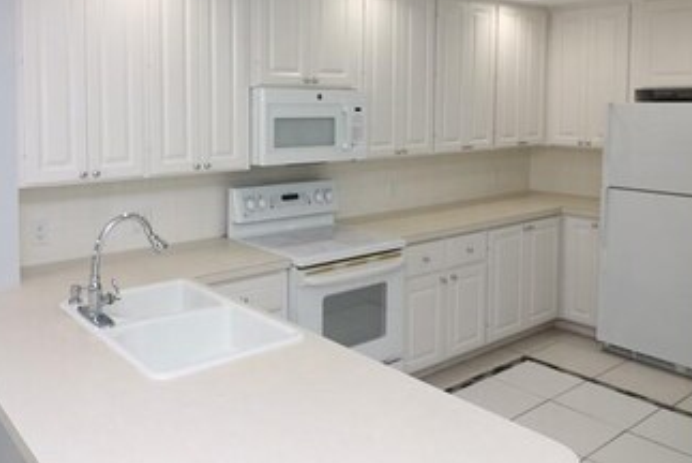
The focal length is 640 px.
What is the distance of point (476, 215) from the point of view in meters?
4.44

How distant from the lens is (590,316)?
475cm

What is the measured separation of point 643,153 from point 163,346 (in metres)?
3.18

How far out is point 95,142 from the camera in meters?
2.68

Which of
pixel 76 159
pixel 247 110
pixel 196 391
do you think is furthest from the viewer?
pixel 247 110

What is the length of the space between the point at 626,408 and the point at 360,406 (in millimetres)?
2627

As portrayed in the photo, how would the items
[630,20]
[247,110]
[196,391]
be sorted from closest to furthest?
[196,391] < [247,110] < [630,20]

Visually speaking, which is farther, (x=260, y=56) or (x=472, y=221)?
(x=472, y=221)

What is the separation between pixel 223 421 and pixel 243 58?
2.05 meters

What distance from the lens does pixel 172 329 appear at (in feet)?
7.53

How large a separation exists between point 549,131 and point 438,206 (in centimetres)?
110

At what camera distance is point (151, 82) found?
9.23 feet

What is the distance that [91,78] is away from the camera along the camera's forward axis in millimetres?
2617

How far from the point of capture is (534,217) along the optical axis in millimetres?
4593

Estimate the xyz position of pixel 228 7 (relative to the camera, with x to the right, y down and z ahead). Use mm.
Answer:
(-587, -1114, 3042)

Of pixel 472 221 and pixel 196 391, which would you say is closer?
pixel 196 391

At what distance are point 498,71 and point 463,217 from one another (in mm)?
1119

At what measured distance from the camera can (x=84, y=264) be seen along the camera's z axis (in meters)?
2.92

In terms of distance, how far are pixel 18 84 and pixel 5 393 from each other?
4.37ft

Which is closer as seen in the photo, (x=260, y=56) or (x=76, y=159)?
(x=76, y=159)

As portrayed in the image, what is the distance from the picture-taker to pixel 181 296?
2.60 m

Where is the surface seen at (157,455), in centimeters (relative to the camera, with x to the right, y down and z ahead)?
(-41, 47, 141)

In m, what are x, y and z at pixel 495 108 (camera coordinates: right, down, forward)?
(1.04, -0.89, 4.68)
